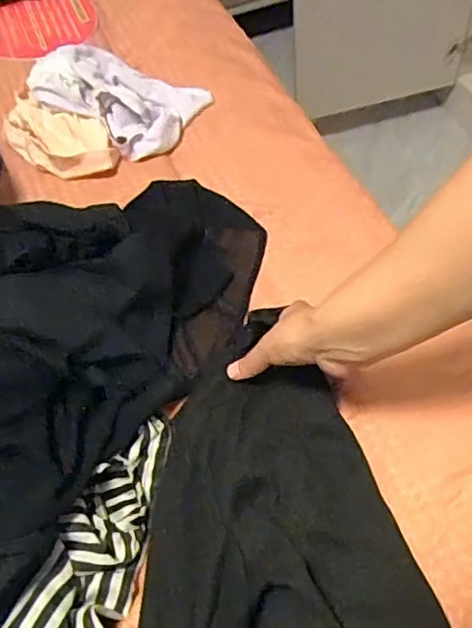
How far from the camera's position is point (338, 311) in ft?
1.471

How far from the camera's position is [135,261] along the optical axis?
633mm

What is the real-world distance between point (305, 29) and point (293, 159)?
1.938 feet

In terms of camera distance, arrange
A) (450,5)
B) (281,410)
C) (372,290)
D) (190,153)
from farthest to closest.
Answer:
1. (450,5)
2. (190,153)
3. (281,410)
4. (372,290)

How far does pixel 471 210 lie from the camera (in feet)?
1.209

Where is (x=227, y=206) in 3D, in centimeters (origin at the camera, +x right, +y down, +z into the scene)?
(-0.9, -12.8, 73.6)

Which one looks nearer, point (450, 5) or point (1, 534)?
point (1, 534)

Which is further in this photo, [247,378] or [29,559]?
[247,378]

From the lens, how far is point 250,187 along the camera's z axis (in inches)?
30.11

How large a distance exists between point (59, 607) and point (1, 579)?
0.050 m

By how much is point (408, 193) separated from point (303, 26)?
1.438ft

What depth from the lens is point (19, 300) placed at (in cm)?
58.7

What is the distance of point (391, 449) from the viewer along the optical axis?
1.774 feet

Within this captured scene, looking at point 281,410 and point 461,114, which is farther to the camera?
point 461,114

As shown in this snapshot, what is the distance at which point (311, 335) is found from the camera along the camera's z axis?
0.469 meters

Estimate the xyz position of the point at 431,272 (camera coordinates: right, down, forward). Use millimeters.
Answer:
(130, -27, 393)

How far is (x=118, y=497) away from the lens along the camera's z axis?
545mm

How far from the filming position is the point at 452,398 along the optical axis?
556 mm

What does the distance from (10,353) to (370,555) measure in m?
0.364

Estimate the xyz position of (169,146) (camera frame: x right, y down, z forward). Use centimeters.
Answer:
(-8.7, -22.2, 82.1)

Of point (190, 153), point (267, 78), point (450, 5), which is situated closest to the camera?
point (190, 153)

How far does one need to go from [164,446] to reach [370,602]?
23.0cm

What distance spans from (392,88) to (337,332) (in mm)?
1220
